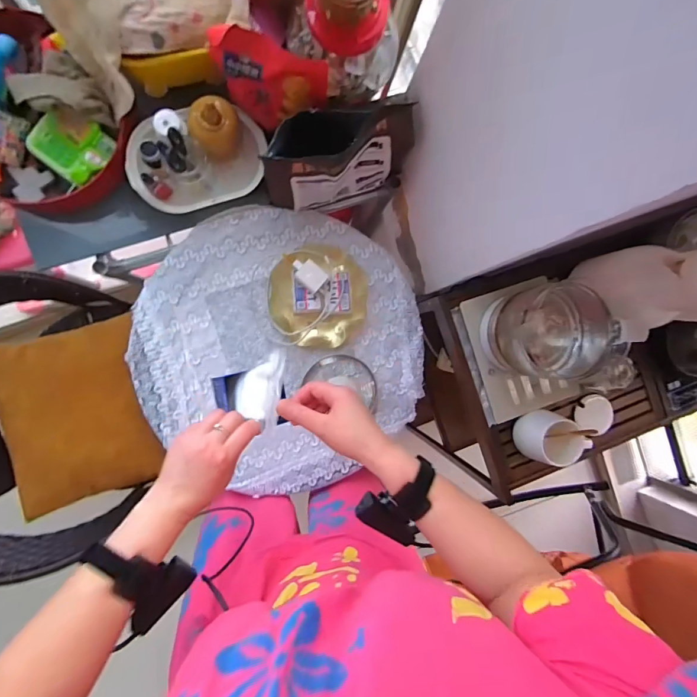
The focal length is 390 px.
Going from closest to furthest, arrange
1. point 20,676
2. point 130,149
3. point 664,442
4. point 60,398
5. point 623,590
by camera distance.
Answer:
point 20,676
point 130,149
point 60,398
point 623,590
point 664,442

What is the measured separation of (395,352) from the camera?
0.819 m

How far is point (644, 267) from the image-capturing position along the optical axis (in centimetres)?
58.4

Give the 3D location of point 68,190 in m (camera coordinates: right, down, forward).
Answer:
(-0.497, -0.281, 0.699)

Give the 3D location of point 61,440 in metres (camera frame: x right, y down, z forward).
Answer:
(-0.582, 0.187, 0.798)

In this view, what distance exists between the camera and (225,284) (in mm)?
778

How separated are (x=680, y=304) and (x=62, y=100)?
1017 millimetres

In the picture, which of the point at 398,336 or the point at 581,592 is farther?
the point at 398,336

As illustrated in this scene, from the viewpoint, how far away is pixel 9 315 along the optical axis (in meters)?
1.177

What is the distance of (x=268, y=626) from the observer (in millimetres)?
319

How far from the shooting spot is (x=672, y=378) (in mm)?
800

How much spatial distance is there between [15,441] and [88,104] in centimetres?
66.5

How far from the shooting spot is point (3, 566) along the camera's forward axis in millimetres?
712

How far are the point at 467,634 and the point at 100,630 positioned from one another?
316mm

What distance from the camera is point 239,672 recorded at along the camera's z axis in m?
0.273

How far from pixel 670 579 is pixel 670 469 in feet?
2.573

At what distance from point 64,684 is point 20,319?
122.0 centimetres

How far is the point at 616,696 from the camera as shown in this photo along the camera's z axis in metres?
0.243

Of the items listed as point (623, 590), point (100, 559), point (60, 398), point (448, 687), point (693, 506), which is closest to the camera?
point (448, 687)

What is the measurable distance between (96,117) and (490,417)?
0.869 m

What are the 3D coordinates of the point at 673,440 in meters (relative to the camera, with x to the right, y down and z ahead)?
(1.127, 0.318, 1.369)

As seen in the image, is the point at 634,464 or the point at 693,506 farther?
the point at 634,464

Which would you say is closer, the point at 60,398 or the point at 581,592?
the point at 581,592
